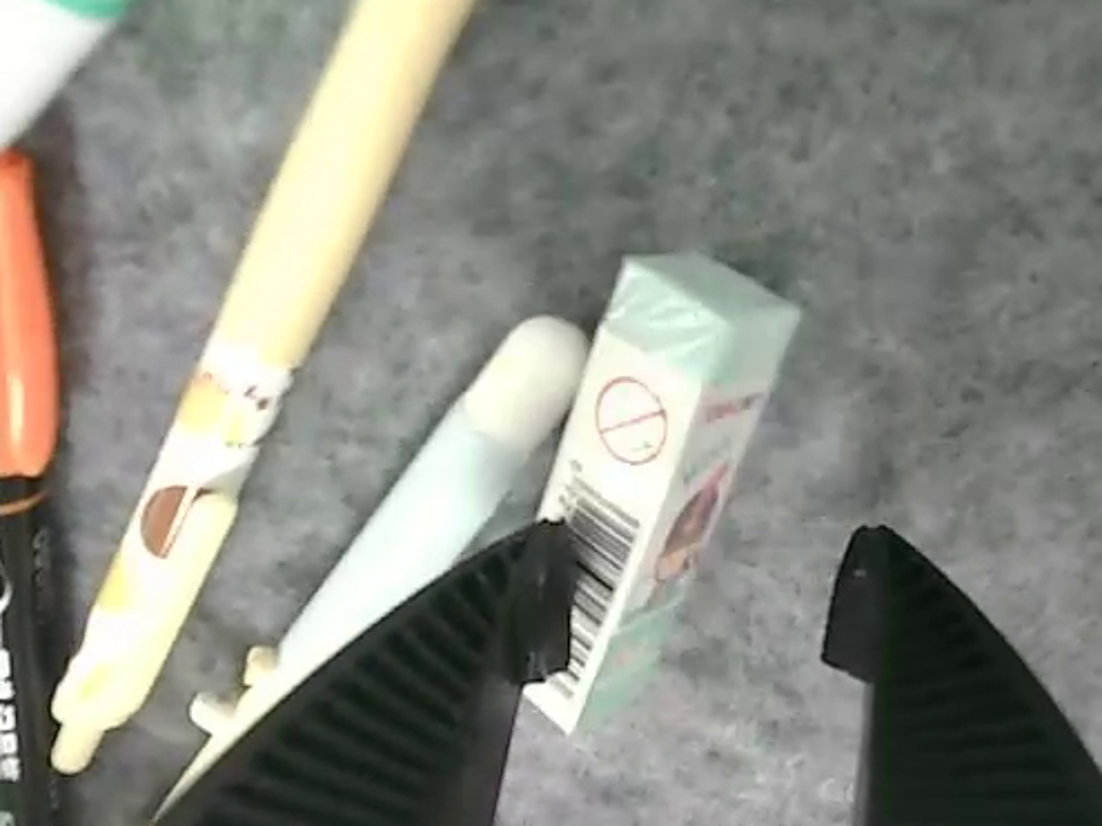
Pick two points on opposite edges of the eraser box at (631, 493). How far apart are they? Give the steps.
Actual span ~ 6.3 cm
Endpoints: (545, 715), (721, 265)
Apparent span = sqrt((721 - 545)**2 + (715 - 265)**2) = 483 px
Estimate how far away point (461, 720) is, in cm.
9.4
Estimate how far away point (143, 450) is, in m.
0.13
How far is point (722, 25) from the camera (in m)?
0.11
